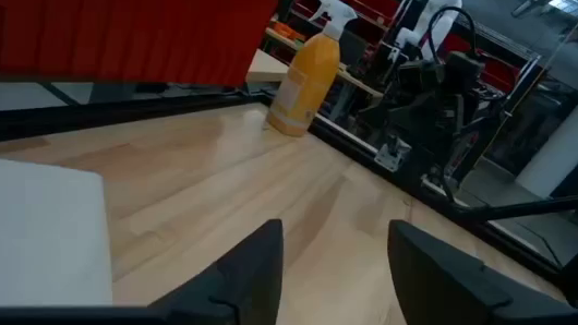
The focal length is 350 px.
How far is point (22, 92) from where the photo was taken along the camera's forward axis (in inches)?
14.37

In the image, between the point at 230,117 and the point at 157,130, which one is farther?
the point at 230,117

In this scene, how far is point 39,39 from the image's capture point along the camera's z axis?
1.154ft

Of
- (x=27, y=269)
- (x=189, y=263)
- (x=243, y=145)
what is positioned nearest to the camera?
(x=27, y=269)

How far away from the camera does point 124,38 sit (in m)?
0.421

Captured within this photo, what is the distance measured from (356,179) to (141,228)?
42.9 centimetres

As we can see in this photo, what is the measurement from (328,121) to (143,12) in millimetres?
486

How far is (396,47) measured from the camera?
8.647ft

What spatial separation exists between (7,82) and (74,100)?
6.4 centimetres

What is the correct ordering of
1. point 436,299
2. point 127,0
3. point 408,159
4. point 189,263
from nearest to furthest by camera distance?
point 436,299
point 189,263
point 127,0
point 408,159

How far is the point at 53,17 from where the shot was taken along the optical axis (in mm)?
350

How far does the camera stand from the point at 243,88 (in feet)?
2.487

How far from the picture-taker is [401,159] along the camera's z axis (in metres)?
0.737

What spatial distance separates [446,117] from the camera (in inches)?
20.82

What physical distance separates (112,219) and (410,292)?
0.930ft

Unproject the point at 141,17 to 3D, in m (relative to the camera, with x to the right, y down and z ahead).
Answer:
(-0.170, -0.166, 0.421)

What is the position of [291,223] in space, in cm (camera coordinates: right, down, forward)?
(0.4, 7.3, 42.4)

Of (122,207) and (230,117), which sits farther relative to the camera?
(230,117)

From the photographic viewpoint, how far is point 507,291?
6.1cm

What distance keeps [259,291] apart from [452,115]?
0.532 m

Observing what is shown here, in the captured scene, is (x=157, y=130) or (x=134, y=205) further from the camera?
(x=157, y=130)

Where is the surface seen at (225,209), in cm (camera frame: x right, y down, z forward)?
(-6.9, 5.2, 38.9)

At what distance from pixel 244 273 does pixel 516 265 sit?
29.87 inches
